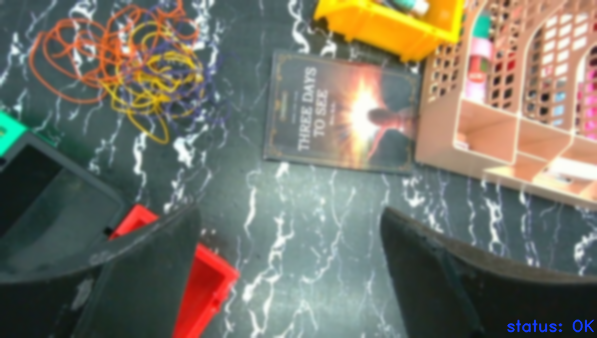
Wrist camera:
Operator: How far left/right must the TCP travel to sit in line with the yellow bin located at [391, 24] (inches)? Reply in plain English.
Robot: Just about 5.0 inches right.
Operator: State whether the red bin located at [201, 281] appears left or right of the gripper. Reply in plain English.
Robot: Hmm, left.
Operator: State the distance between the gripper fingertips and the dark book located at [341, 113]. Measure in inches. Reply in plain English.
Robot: roughly 11.3 inches
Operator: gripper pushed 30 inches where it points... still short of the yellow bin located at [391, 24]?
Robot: no
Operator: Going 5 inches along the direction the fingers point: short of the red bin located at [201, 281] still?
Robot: no
